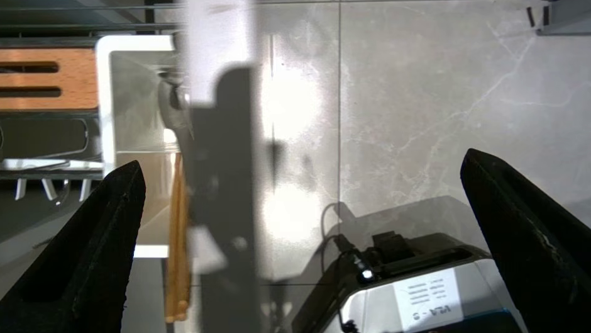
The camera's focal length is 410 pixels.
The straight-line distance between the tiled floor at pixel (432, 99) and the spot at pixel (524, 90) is 0.190 meters.
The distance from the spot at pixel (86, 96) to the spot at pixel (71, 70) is 0.023 meters.
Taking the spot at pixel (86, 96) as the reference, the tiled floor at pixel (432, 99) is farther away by 0.538 meters.
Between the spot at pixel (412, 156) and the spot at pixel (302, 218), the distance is 0.267 meters.
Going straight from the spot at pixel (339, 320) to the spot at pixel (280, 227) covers 0.282 meters.
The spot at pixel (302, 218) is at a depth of 0.896 meters.
